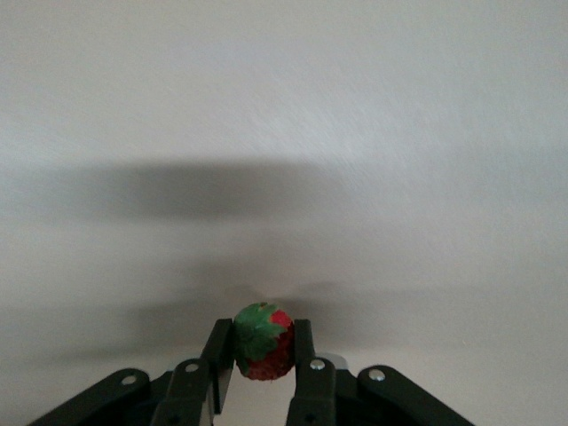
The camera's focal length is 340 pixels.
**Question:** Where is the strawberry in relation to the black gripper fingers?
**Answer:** The strawberry is between the two black gripper fingers.

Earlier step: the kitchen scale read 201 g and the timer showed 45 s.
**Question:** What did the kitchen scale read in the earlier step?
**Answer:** 201 g

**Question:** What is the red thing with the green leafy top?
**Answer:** A strawberry

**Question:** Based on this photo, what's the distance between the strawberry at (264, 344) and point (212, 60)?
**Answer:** 13.1 cm.

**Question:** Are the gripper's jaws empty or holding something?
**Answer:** The jaws are holding something between them.

